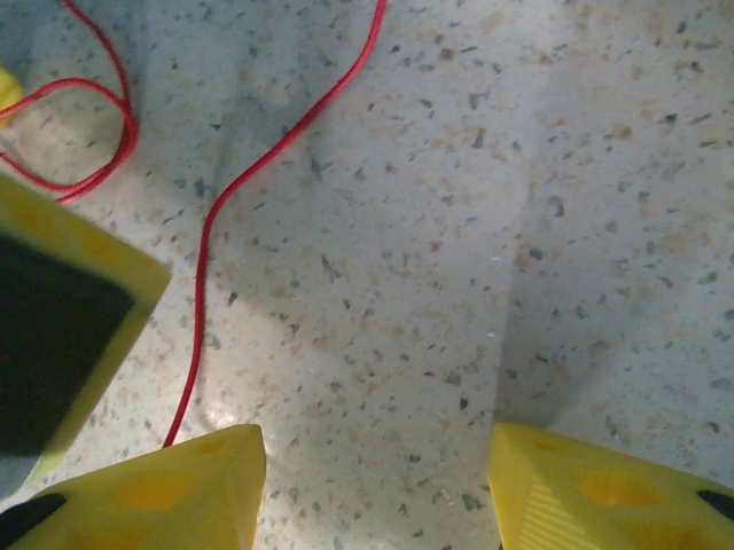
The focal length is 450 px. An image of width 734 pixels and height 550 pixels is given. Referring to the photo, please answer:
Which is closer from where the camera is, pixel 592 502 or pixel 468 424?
pixel 592 502

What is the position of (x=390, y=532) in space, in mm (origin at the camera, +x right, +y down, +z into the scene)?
(5, 56, 99)

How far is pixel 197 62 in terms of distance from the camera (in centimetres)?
11.5

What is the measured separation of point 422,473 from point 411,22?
101 mm

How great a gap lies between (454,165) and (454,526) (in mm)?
78

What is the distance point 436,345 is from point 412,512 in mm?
37

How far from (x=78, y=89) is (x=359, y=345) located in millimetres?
106

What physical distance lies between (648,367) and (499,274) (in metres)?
0.03

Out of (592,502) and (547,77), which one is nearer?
(592,502)

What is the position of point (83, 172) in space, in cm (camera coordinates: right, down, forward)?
(-7.8, -2.9, 12.2)

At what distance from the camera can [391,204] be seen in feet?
0.33

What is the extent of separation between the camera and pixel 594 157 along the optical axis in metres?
0.09

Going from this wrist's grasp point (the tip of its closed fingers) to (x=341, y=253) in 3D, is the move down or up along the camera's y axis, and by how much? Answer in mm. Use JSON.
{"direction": "up", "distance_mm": 41}

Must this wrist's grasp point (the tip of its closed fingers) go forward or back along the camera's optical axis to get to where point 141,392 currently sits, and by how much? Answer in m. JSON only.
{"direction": "forward", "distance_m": 0.023}

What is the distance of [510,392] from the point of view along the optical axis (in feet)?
0.31

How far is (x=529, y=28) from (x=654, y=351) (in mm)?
72

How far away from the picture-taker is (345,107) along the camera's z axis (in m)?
0.10

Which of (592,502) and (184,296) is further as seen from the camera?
(184,296)

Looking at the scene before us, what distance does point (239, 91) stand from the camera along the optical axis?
112 mm

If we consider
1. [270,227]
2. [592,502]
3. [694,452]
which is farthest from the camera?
[270,227]

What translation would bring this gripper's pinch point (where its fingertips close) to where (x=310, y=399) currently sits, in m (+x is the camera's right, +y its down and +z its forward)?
(-0.015, -0.007, 0.012)

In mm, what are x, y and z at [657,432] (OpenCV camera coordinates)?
(57, 30, 87)

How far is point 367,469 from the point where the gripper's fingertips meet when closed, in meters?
0.01

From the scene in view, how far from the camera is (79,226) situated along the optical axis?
0.07 meters

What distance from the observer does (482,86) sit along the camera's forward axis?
97 mm

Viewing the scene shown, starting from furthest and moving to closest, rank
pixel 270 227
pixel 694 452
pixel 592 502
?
pixel 270 227 > pixel 694 452 > pixel 592 502

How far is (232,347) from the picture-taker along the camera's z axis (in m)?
0.11
